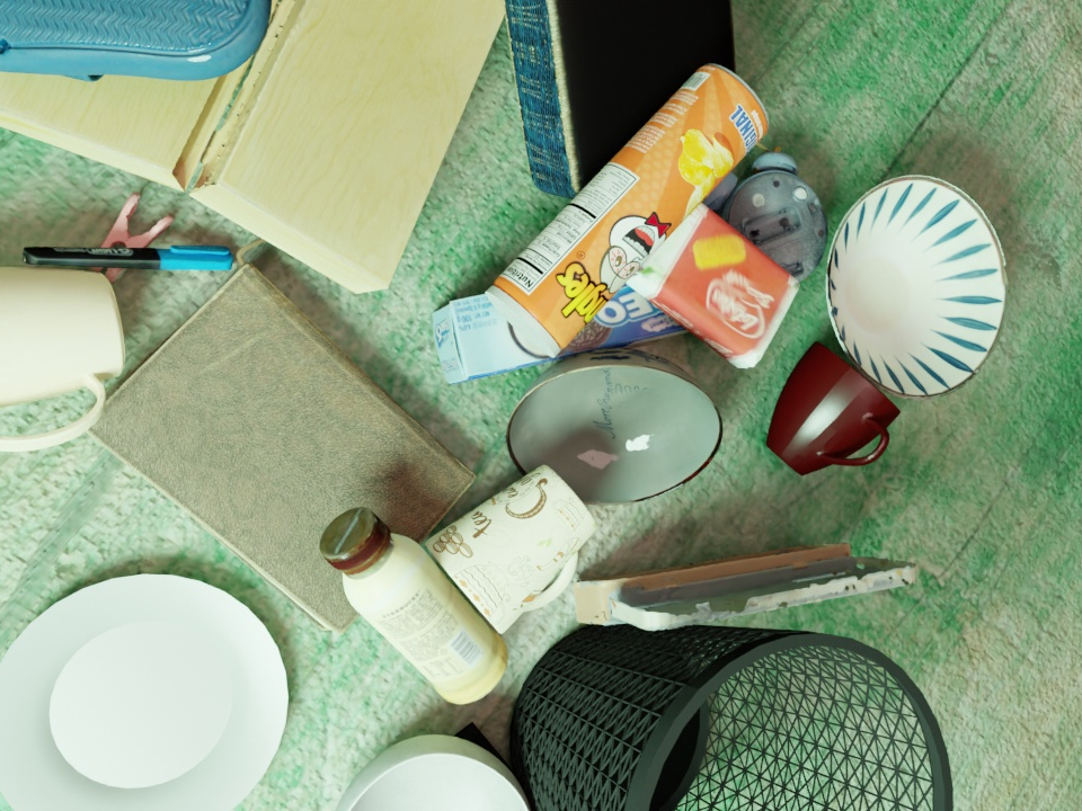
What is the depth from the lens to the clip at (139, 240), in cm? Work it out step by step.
Edge pixels: (140, 193), (91, 270)
Physical size across the line of sight ≈ 5.7 cm
Size in pixels = √((140 - 91)² + (270 - 193)²) = 91 px
Focal length ≈ 1030 px
Distance = focal length · physical size / size in pixels = 1030 · 5.7 / 91 = 64.5 cm
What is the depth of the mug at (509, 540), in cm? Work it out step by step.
Edge pixels: (458, 588), (584, 503)
Physical size across the line of sight ≈ 10.6 cm
Size in pixels = √((584 - 458)² + (588 - 503)²) = 152 px
Distance = focal length · physical size / size in pixels = 1030 · 10.6 / 152 = 71.8 cm
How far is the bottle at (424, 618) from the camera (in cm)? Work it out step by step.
Edge pixels: (331, 521), (496, 686)
Physical size across the line of sight ≈ 15.2 cm
Size in pixels = √((496 - 331)² + (686 - 521)²) = 233 px
Distance = focal length · physical size / size in pixels = 1030 · 15.2 / 233 = 67.2 cm
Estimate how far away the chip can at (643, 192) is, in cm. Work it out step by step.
Edge pixels: (748, 86), (513, 332)
Physical size across the line of sight ≈ 22.4 cm
Size in pixels = √((748 - 513)² + (332 - 86)²) = 340 px
Distance = focal length · physical size / size in pixels = 1030 · 22.4 / 340 = 67.9 cm
